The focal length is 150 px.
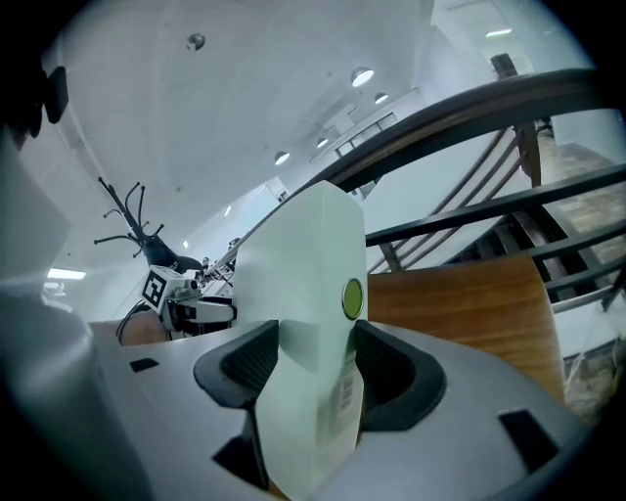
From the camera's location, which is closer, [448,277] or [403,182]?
[448,277]

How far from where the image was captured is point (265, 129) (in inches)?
144.74

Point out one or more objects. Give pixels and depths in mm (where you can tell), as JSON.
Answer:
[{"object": "round green sticker", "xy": [351, 299], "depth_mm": 103}, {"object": "printed barcode strip", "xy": [347, 393]}]

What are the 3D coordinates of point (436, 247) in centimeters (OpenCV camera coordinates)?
(158.0, -4.3, 157.7)

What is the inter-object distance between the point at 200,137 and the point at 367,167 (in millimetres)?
4126

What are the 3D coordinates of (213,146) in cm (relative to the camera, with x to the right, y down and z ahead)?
(-255.7, -267.2, 290.0)

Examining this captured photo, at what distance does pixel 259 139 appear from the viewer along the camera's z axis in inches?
152.57

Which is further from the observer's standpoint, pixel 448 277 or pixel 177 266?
pixel 177 266

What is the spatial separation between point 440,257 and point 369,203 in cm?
121.4

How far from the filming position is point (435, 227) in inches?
11.35

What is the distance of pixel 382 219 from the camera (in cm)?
184.3

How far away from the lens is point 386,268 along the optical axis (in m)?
2.27

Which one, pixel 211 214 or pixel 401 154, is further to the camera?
pixel 211 214

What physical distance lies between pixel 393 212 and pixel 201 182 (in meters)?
4.85

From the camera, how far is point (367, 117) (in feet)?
15.40

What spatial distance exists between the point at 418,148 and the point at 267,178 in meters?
6.04

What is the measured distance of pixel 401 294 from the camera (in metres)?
0.28

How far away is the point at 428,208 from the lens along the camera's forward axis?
4.624ft
